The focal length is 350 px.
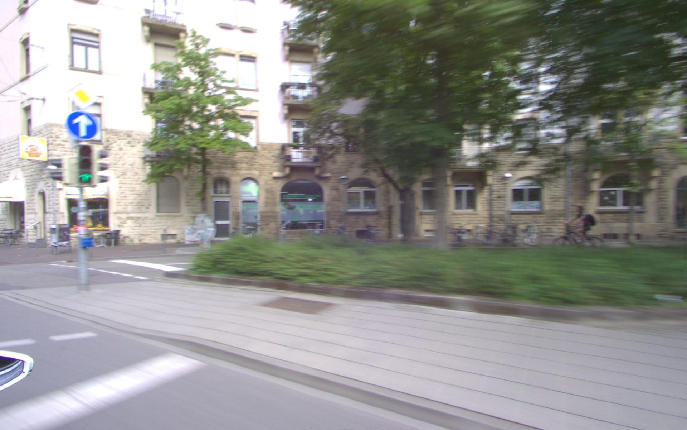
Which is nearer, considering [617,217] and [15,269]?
[15,269]

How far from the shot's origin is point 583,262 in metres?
5.71

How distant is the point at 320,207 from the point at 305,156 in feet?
10.3

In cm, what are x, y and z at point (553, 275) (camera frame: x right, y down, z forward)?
(296, 73, 497)

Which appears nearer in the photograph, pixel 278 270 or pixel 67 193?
pixel 278 270

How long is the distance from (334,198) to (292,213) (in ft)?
8.92

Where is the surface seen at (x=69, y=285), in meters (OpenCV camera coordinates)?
(-6.68, 1.48, 8.54)

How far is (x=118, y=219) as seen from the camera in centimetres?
1857

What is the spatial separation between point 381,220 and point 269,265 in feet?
50.4

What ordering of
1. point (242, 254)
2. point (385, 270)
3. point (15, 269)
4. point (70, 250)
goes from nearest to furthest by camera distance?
point (385, 270), point (242, 254), point (15, 269), point (70, 250)

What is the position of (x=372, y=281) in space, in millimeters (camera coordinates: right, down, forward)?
(501, 1003, 6142)

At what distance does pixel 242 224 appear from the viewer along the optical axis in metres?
22.8

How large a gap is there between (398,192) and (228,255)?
12.9 meters

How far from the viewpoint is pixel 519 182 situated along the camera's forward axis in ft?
71.9

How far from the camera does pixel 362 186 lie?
2693cm

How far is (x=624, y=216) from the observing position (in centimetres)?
2015

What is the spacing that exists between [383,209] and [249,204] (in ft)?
27.2

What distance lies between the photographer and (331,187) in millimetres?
22087

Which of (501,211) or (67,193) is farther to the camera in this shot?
(501,211)

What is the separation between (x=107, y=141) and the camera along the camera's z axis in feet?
59.8

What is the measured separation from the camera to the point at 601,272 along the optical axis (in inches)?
197

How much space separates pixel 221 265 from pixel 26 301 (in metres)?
3.59

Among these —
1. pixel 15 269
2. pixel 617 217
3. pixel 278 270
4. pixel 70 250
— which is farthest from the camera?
pixel 617 217
